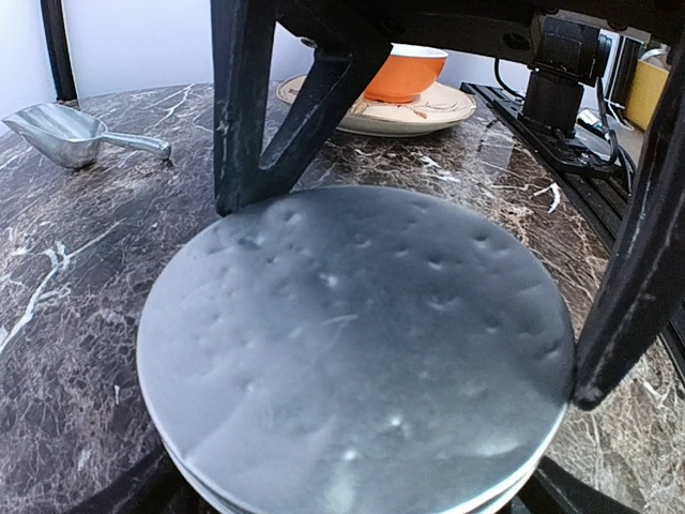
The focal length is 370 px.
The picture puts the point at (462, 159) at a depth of 28 centimetres.
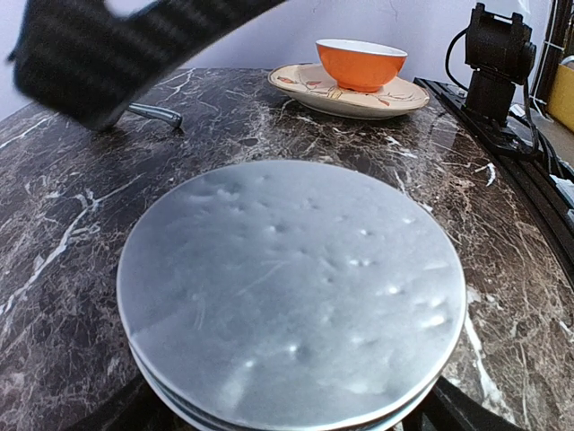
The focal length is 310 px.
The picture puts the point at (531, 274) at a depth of 15 centimetres.
